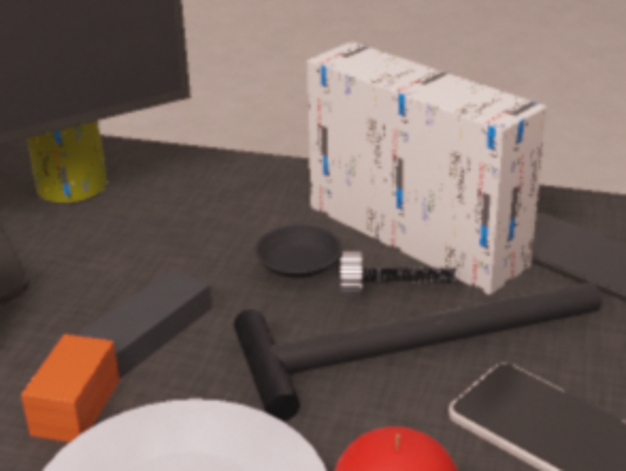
d(the bolt located at <392, 275>, the phone located at <603, 263>): 193 millimeters.
the bolt located at <392, 275> depth (from camera): 882 millimeters.
direct distance the spot at <175, 41>–the box located at <426, 163>: 267 millimeters.
deeper object, the phone located at <603, 263> vs the spot at <569, 180>: The spot at <569, 180>.
